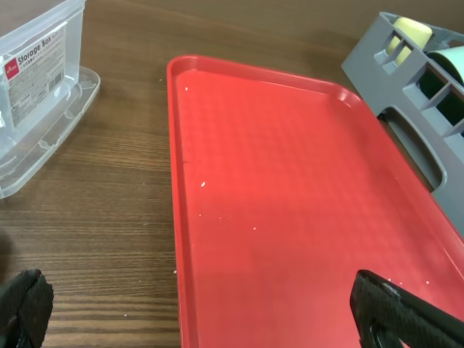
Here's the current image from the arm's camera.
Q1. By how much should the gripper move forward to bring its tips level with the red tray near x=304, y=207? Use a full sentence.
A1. The red tray lies ahead of the gripper tips, along the gripper axis, by 7.5 inches.

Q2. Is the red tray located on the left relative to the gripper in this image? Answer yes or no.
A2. No

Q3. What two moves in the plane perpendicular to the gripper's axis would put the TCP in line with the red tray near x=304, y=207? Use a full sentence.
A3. Aligning the claw with the red tray near x=304, y=207 in gripper coordinates takes 4.0 inches right and 3.6 inches down.

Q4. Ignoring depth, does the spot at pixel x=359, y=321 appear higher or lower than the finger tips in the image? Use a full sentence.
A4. The spot at pixel x=359, y=321 is lower in the image.

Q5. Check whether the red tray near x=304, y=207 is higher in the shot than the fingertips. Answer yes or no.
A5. Yes.

